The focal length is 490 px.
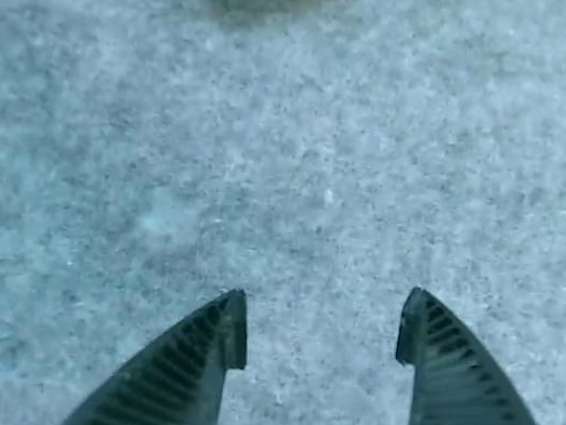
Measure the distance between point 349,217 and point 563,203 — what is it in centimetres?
7.2

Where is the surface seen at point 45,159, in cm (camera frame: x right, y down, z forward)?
(-7.0, -1.6, 14.5)

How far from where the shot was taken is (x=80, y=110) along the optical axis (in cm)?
14.7

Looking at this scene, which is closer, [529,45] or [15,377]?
[15,377]

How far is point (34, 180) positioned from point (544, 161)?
0.160 m

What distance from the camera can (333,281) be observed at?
0.498 feet

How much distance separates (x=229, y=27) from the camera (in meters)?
0.153

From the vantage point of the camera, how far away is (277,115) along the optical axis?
15.2 cm

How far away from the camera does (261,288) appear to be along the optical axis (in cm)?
14.9

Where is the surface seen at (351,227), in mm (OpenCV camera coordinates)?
(21, 5, 153)

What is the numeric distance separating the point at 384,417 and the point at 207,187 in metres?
0.090

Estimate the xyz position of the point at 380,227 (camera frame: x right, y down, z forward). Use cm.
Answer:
(3.1, 0.5, 15.4)

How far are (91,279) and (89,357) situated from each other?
23mm

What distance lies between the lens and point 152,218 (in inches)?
5.78

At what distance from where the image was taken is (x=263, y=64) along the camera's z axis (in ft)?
0.504

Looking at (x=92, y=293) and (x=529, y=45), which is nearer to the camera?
(x=92, y=293)

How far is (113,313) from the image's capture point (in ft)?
0.474

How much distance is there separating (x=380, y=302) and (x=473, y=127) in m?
0.065

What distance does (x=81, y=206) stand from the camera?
145 mm
